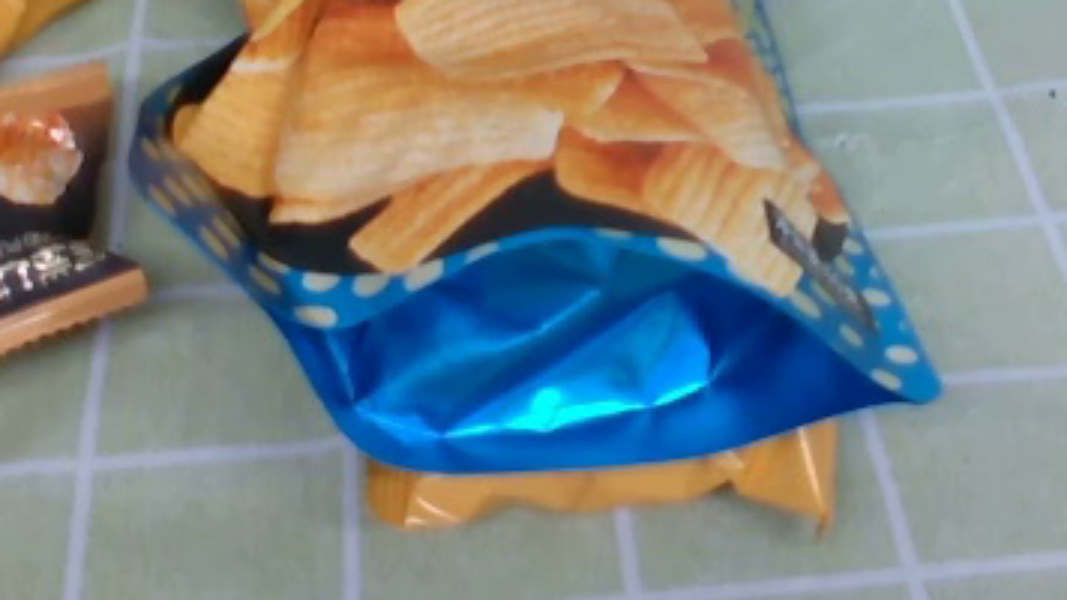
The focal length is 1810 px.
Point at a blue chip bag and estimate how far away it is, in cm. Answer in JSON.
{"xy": [496, 160], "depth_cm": 28.9}
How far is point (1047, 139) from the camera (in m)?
0.400
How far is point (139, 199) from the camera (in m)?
0.388
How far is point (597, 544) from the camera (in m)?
0.325
